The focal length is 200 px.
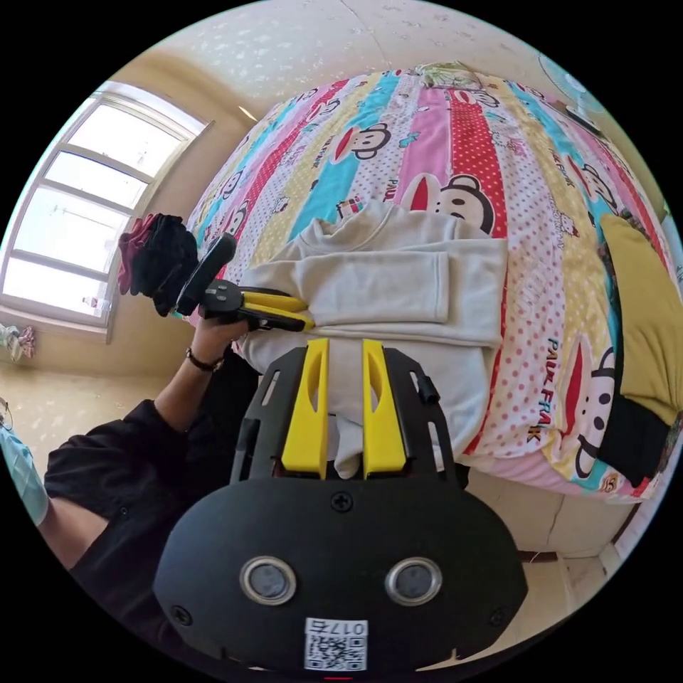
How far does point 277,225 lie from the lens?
432 millimetres

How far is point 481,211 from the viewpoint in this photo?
24.3 cm

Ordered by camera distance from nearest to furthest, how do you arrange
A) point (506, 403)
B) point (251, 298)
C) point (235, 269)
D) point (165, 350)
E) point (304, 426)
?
point (304, 426), point (506, 403), point (251, 298), point (235, 269), point (165, 350)

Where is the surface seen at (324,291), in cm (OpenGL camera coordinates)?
(-3.1, 9.6, -32.5)

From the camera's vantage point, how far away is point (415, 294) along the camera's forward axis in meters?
0.258

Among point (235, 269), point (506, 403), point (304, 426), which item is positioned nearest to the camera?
point (304, 426)

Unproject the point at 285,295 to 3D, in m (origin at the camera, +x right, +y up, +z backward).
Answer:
(-0.098, 0.091, -0.329)

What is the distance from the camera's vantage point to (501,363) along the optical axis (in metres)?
0.217

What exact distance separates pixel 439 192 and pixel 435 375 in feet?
1.085

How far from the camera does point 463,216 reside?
0.256m

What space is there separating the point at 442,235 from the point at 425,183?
14.6 cm

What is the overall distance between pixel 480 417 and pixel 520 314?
15.8 cm

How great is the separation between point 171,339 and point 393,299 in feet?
5.916

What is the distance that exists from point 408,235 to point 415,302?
4.95 inches

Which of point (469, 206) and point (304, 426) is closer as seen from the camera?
point (304, 426)

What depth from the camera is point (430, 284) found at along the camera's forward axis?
9.87 inches

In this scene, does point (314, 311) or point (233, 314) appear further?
point (314, 311)

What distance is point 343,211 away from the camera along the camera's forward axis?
1.184ft

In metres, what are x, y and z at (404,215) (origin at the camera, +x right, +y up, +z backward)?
(0.104, 0.223, -0.284)

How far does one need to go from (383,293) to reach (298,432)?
249 mm

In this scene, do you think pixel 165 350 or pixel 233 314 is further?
pixel 165 350

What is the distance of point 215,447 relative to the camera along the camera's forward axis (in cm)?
42.9

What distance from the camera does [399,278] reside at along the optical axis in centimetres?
27.2
